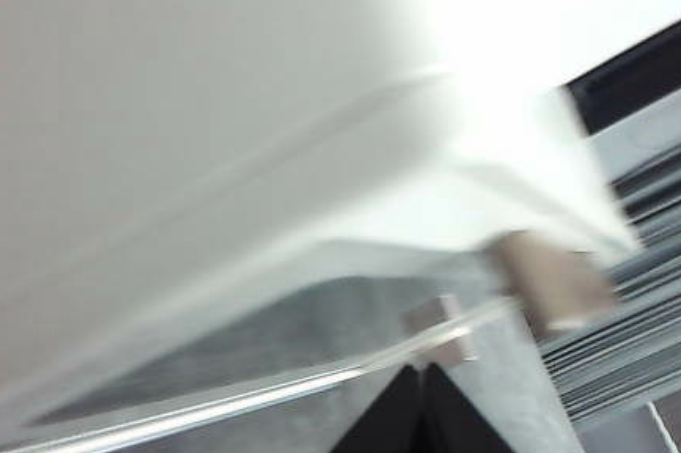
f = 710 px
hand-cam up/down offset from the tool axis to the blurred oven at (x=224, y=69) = 5 cm up.
